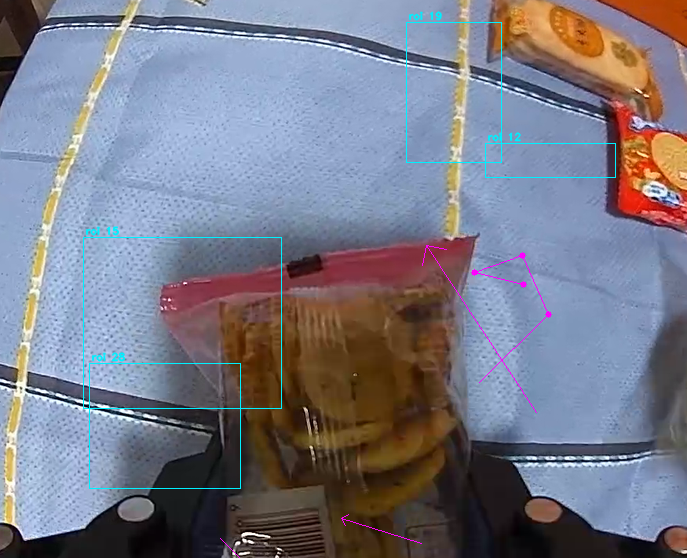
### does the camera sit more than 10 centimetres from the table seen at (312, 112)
yes

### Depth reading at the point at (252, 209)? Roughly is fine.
Close to 18 centimetres.

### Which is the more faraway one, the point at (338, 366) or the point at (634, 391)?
I think the point at (634, 391).

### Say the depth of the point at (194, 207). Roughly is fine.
17 centimetres, roughly.

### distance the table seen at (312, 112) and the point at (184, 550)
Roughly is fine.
Somewhere around 16 centimetres.

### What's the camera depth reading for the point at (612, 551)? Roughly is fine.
About 7 centimetres.

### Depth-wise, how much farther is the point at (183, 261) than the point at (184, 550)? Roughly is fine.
That's about 10 centimetres.

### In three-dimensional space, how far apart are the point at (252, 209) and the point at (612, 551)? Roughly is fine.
Roughly 16 centimetres.

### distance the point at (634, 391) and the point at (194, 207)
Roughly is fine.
It comes to 20 centimetres.

